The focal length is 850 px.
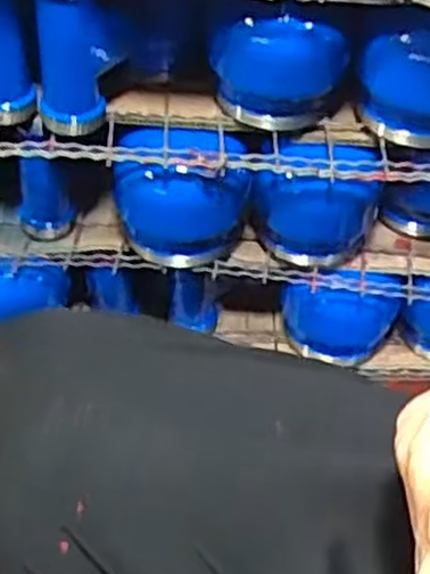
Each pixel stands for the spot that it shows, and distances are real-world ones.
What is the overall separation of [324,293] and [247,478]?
13.72 inches

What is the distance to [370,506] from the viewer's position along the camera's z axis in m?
0.309

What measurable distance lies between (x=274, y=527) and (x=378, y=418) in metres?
0.063

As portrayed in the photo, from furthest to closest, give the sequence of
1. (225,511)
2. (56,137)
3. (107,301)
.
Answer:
(107,301)
(56,137)
(225,511)

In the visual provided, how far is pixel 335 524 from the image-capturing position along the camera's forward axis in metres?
0.308

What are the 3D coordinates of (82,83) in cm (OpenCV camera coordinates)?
(-8.2, -12.7, 53.0)

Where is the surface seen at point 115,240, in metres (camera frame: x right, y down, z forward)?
(-0.074, -0.035, 0.640)

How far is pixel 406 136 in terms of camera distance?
0.552m

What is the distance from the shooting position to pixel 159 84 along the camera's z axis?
58.2cm

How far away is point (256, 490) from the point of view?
12.27 inches

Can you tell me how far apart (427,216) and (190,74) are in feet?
0.704

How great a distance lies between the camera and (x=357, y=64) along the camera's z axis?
0.534 metres

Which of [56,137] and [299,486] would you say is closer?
[299,486]

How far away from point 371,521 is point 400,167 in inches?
11.70

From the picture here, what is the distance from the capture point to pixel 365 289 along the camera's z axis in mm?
632

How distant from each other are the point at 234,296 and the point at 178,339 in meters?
0.407

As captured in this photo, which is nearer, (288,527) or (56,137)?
(288,527)

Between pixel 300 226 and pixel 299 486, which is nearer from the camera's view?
pixel 299 486

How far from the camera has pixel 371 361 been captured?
0.722 metres

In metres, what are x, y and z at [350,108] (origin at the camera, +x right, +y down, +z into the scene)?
(0.094, -0.122, 0.576)

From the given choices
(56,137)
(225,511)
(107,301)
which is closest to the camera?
(225,511)

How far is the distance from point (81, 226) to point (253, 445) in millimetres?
370

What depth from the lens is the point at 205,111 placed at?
574 mm
